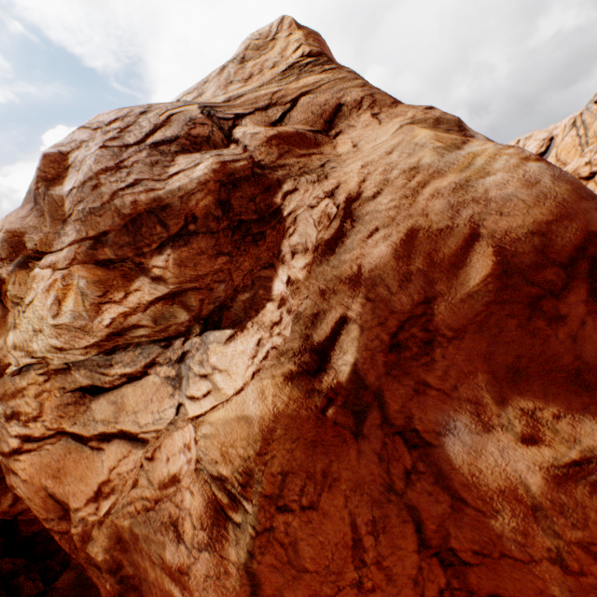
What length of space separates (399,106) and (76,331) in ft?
45.6

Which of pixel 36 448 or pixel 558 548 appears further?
pixel 36 448

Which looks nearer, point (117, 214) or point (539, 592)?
point (539, 592)

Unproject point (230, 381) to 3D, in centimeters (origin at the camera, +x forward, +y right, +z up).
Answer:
(736, -167, -203)

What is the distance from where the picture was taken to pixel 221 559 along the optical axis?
625cm

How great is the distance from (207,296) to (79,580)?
31.9 metres

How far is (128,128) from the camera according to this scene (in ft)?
37.7

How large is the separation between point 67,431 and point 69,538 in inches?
120

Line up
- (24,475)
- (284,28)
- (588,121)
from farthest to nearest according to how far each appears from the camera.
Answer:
(588,121), (284,28), (24,475)

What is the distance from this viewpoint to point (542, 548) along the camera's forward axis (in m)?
5.90

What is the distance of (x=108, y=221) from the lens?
1019 centimetres

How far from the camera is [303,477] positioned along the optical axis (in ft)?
20.9

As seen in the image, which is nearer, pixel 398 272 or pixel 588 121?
pixel 398 272

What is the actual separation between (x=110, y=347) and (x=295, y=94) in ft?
40.1

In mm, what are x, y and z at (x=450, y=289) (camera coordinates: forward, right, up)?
(6785, 3446, 201)

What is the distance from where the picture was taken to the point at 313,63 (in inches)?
570

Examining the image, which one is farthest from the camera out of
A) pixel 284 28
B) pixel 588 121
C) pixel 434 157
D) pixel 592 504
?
pixel 588 121

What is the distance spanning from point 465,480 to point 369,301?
14.3 feet

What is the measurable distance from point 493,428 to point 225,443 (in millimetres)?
5905

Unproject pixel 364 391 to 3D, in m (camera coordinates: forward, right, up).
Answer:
(7.07, 1.56, -2.20)

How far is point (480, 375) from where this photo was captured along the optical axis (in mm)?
6695

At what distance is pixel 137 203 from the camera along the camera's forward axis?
9594 mm

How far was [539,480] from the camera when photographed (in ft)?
19.8
